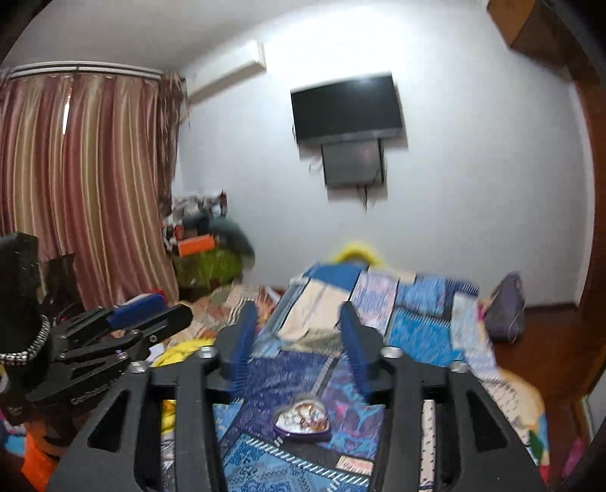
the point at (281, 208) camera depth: 1.78 m
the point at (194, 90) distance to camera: 1.70 m
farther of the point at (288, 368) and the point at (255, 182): the point at (255, 182)
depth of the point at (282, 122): 1.58 m
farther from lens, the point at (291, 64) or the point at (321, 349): the point at (291, 64)
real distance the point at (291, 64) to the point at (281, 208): 1.19 m
